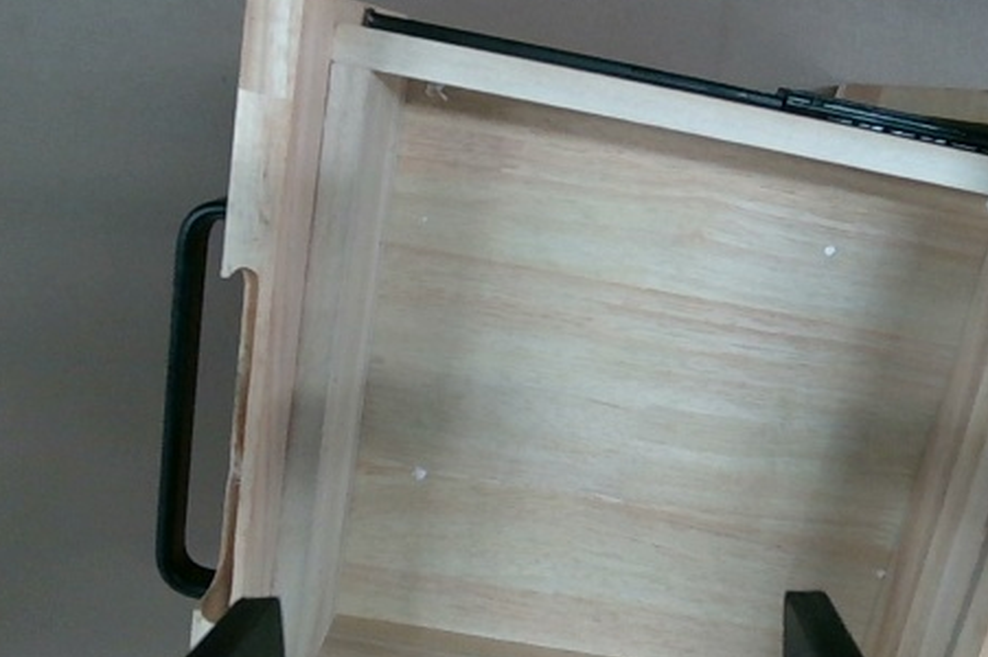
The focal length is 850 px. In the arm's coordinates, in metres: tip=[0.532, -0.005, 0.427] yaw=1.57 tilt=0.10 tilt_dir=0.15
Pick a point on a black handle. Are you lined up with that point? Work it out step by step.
Black handle: pixel (178, 393)
Going straight down, the gripper lands at: (552, 284)
Offset right in the picture ≈ -0.144 m
Offset up in the picture ≈ -0.028 m
Picture right, in the arm's axes = (cos(yaw), sin(yaw)) = (cos(1.57), sin(1.57)) = (0.001, 1.000)
Picture up, in the arm's axes = (-sin(yaw), cos(yaw)) = (-1.000, 0.001)
Move = offset right * picture right + offset up * picture up = -0.144 * (0.001, 1.000) + (-0.028) * (-1.000, 0.001) = (0.028, -0.144) m
New position = tip + move = (0.532, -0.005) + (0.028, -0.144) = (0.560, -0.149) m
Distance to move = sqrt(0.028^2 + (-0.144)^2) = 0.147 m
Lined up (within 0.02 m)? 0.147 >= 0.02, so no
